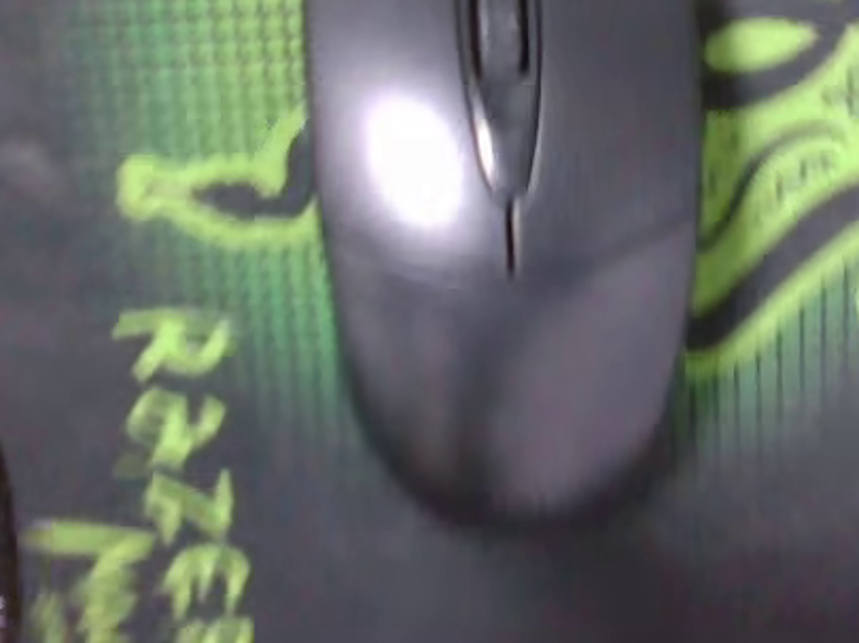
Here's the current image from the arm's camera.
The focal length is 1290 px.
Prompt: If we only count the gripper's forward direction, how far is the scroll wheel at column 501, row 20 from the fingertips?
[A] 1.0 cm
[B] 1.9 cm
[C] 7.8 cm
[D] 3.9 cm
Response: [C]

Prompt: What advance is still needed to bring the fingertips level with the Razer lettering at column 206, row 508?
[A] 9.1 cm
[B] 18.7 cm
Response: [A]

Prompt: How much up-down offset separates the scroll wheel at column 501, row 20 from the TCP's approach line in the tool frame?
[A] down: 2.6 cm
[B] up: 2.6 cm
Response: [B]

